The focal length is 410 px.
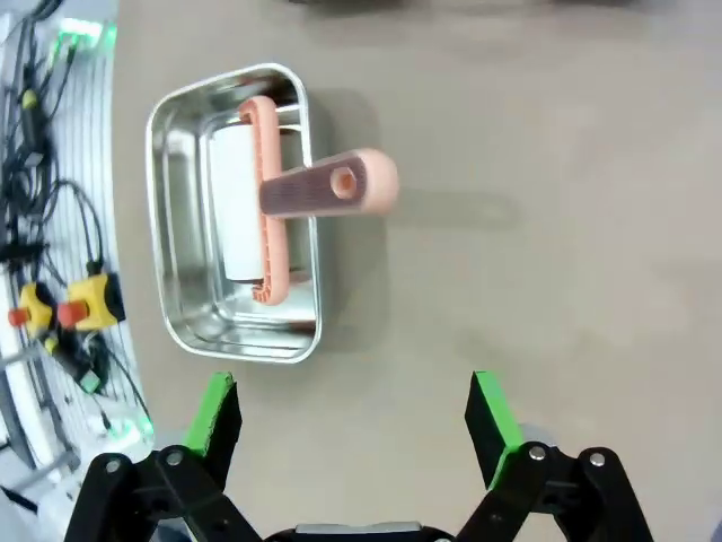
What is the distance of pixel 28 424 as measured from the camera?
28.19 inches

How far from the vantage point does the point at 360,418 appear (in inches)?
11.92

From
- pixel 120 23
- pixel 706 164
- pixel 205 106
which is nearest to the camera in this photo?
pixel 706 164

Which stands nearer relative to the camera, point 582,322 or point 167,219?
point 582,322

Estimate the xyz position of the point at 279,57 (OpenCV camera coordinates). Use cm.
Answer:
(-6.2, -16.4, 27.1)

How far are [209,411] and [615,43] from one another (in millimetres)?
298

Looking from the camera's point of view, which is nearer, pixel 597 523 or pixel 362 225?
pixel 597 523

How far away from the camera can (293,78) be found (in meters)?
0.210

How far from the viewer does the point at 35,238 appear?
609 millimetres

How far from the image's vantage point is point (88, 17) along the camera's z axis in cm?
43.0

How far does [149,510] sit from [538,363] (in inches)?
9.59

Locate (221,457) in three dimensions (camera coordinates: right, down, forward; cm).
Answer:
(-4.0, 5.1, 10.3)

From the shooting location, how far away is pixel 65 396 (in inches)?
26.97

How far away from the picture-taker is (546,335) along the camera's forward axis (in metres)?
0.250

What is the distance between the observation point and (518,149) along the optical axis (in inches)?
9.25

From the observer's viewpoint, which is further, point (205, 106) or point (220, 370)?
point (220, 370)

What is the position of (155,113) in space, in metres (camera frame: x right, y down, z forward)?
(-0.144, -0.114, 0.244)

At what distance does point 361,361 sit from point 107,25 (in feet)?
2.080

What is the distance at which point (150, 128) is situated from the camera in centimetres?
24.7

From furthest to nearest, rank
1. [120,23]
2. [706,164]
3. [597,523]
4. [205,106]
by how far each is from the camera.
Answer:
[120,23], [205,106], [706,164], [597,523]

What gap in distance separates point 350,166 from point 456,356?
0.168 meters

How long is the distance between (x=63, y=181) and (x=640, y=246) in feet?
2.604

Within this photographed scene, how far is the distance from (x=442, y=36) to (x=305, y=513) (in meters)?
0.410
